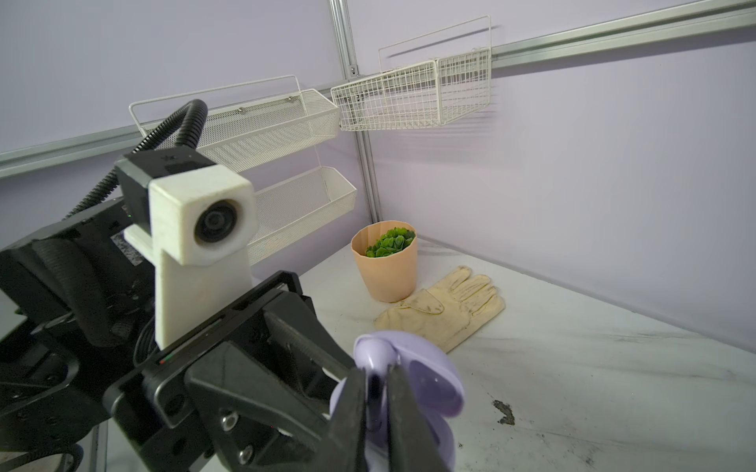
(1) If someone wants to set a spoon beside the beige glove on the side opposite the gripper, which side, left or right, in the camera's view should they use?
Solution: Right.
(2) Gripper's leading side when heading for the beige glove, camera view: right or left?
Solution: Right.
